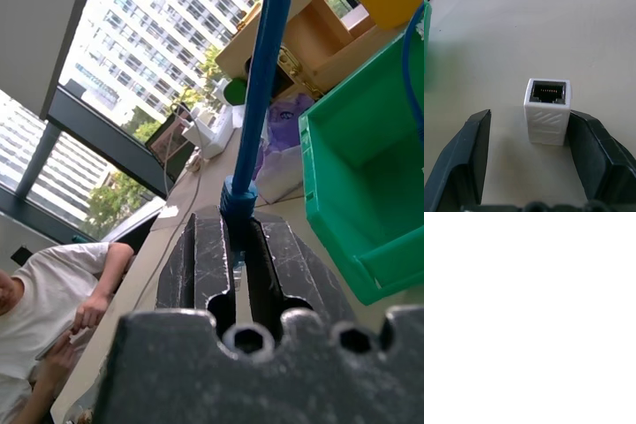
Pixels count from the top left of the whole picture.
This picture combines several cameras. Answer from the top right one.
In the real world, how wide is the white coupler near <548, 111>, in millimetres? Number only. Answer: 21
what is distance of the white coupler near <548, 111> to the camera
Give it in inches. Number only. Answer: 3.2
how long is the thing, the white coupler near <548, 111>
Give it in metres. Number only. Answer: 0.036
